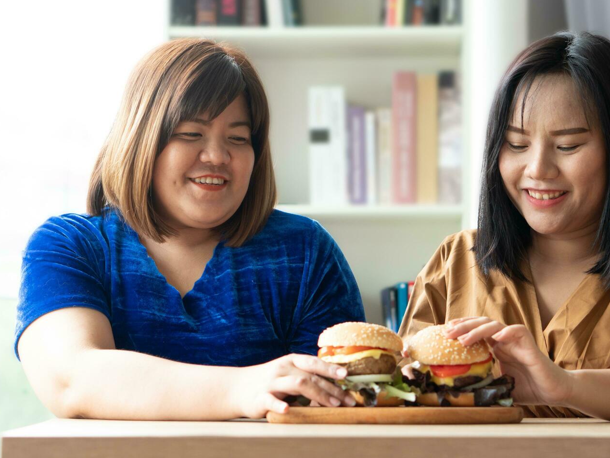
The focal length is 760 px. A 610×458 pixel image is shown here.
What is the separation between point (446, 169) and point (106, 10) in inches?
47.3

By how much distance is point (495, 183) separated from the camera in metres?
1.42

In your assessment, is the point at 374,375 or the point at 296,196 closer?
the point at 374,375

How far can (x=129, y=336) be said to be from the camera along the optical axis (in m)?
1.33

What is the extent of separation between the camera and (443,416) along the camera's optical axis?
102 centimetres

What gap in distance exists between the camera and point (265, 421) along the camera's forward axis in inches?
41.9

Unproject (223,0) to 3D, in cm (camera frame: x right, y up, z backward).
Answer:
(-25, 70, -233)

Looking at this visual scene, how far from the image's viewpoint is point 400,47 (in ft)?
7.91

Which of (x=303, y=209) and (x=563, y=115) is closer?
(x=563, y=115)

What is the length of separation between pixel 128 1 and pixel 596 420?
195cm

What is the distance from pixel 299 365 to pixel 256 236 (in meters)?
0.49

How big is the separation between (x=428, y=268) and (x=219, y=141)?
19.3 inches

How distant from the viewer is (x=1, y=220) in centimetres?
238

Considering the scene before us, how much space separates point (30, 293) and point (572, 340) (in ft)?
2.99

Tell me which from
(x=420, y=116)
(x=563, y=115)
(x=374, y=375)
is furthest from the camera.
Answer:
(x=420, y=116)

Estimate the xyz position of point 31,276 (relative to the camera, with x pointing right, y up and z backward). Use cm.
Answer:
(-45, -8, -126)

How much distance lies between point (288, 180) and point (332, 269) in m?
1.10

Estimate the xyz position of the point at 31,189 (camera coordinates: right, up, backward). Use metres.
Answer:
(-0.86, 0.12, -2.41)

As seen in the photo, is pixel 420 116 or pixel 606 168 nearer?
pixel 606 168

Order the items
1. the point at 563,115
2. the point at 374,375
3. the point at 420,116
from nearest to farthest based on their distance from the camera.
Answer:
1. the point at 374,375
2. the point at 563,115
3. the point at 420,116

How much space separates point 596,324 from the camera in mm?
1322

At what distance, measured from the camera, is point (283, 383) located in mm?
1001

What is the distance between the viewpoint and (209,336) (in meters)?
1.34
